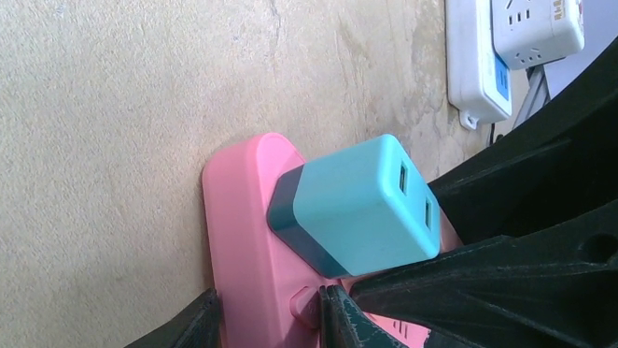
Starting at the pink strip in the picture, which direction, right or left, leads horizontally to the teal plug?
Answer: Right
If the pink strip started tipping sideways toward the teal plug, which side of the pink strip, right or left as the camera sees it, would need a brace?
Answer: Right
